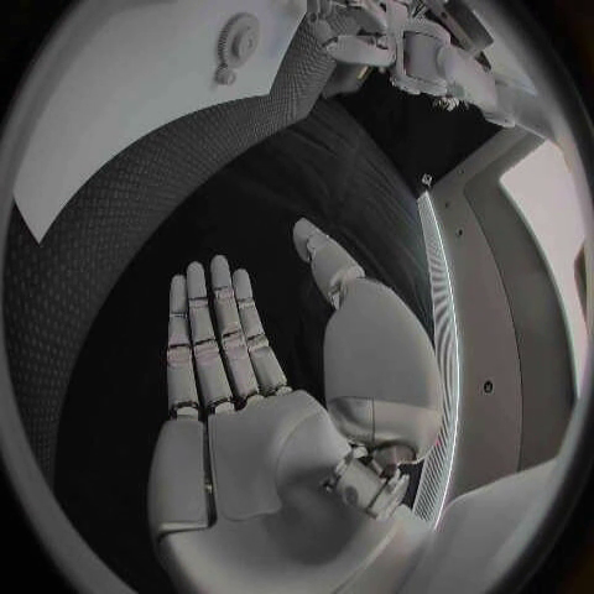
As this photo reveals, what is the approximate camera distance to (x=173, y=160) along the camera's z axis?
0.531ft

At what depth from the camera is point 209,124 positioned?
0.178 meters

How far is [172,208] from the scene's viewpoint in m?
0.219

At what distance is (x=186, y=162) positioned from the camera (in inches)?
7.40

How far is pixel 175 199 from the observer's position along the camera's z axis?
214 mm

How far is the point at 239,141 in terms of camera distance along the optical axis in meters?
0.286

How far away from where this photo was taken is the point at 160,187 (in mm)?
167
